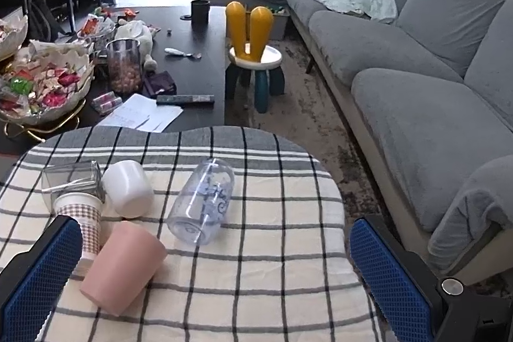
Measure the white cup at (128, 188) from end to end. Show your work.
True size: about 8.5 cm
Edge pixels: (116, 163), (141, 216)
Apparent size = sqrt((141 - 116)^2 + (216 - 163)^2) = 59 px
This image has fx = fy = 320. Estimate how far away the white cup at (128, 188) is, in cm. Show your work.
Depth = focal length * true size / apparent size = 320 * 8.5 / 59 = 46.1 cm
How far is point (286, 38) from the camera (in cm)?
242.0
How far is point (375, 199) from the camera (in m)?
1.106
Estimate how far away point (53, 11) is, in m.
2.481
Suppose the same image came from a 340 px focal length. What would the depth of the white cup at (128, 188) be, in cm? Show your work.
Depth = focal length * true size / apparent size = 340 * 8.5 / 59 = 49.0 cm
